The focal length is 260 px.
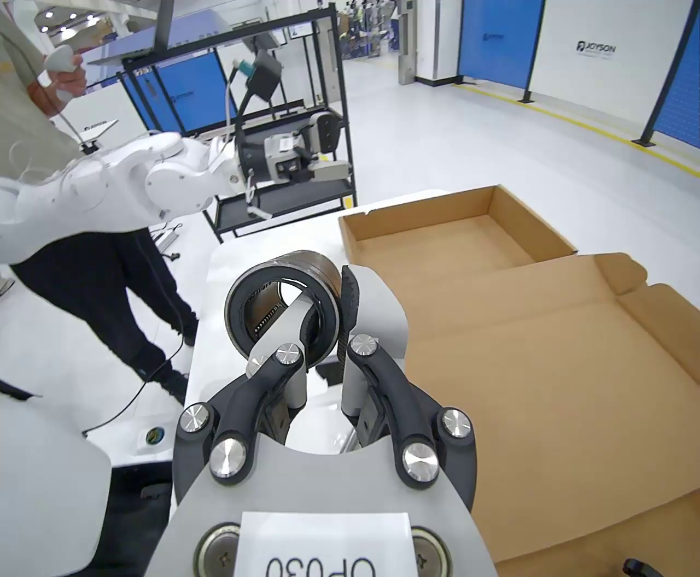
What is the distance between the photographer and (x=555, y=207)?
1486 millimetres

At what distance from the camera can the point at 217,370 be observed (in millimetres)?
414

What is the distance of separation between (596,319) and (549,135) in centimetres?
265.9

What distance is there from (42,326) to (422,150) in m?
3.158

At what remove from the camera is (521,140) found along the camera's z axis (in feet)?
6.883

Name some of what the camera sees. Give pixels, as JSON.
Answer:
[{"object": "bearing", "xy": [313, 266]}]

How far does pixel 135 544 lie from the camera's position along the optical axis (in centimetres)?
51.0

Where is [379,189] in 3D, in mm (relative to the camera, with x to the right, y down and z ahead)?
(322, -710, 1977)

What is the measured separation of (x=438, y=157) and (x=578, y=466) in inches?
93.52

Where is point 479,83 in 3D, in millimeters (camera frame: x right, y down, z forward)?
(1993, -2782, 3406)

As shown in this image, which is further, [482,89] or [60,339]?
[482,89]

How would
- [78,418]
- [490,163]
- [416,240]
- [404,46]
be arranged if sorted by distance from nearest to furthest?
1. [416,240]
2. [78,418]
3. [490,163]
4. [404,46]

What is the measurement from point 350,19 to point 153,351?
584.4 cm

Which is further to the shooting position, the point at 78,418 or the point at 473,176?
the point at 473,176

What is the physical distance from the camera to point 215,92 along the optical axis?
3279 mm

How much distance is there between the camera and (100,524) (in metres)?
0.306

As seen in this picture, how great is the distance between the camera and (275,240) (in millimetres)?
614

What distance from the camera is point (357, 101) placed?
3.745 meters
